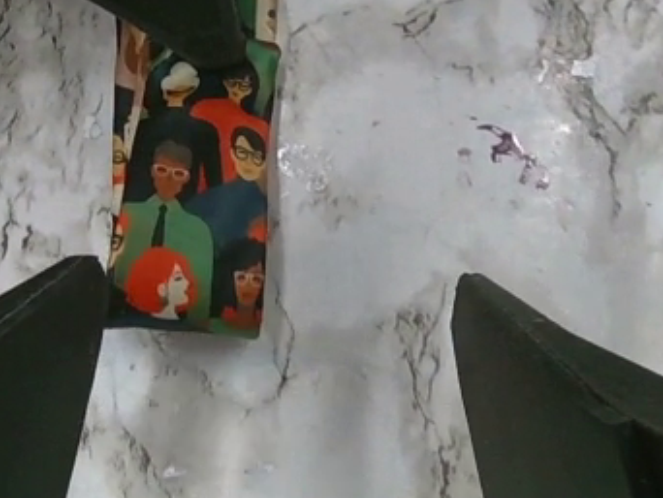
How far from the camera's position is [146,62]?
21.1 cm

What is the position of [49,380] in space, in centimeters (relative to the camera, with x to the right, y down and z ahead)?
(-4.5, 2.1, 12.1)

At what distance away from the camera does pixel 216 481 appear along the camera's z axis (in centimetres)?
21.1

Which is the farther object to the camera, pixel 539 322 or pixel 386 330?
pixel 386 330

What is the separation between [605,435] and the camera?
75 mm

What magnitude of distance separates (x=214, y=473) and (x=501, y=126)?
5.02 inches

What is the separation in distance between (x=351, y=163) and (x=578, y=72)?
7.2 cm

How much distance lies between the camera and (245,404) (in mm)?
214

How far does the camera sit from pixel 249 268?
195 mm

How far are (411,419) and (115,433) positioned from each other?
0.082 meters

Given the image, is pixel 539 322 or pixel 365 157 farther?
pixel 365 157

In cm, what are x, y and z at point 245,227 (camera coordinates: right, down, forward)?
(-2.3, -0.6, 19.7)

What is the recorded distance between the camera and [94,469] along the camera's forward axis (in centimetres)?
21.2

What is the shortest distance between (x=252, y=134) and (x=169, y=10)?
0.129 ft

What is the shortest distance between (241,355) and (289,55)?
0.089 meters

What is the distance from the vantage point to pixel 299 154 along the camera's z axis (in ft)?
0.726

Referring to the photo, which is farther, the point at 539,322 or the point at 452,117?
the point at 452,117

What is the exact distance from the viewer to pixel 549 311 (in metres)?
0.216

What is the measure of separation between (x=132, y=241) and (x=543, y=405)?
4.95 inches

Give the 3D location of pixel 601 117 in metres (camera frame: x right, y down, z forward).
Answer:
(0.079, -0.039, 0.222)

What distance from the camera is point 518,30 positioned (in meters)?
0.226
